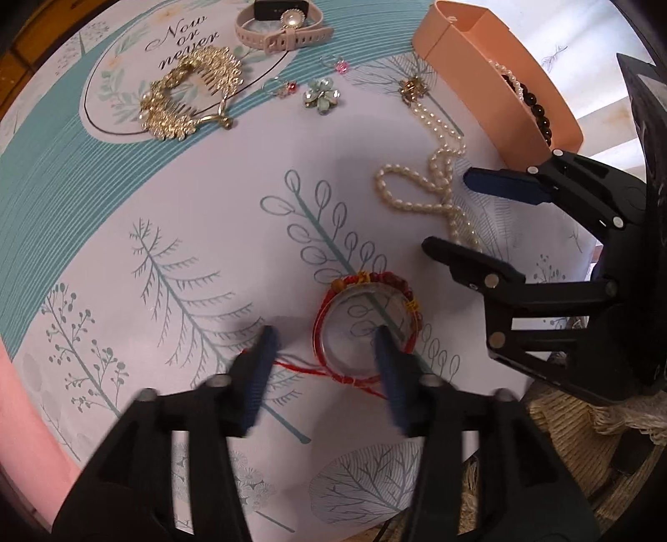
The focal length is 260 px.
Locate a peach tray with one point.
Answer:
(466, 58)

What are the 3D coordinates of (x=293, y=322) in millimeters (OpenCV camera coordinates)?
(-17, 30, 127)

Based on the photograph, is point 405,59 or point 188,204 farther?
point 405,59

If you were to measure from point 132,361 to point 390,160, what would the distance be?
0.640 feet

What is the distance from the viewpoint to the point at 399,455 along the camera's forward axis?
0.135 meters

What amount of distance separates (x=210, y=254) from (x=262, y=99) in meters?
0.096

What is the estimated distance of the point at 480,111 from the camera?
0.477 ft

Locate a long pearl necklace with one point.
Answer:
[433, 183]

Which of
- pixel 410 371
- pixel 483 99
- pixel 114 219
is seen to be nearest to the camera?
pixel 410 371

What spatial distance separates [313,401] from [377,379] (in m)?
0.038

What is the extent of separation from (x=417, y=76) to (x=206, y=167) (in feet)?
0.530

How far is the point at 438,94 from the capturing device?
0.150 meters

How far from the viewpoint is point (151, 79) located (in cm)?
11.6

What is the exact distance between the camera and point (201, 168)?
0.122m

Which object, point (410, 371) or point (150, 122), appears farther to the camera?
point (150, 122)

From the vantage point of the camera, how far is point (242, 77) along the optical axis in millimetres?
127

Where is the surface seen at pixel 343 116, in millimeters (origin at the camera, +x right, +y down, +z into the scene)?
(10, -88, 136)

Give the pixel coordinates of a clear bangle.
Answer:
(367, 329)

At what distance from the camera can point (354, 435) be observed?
130mm

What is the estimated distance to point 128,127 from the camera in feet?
0.371
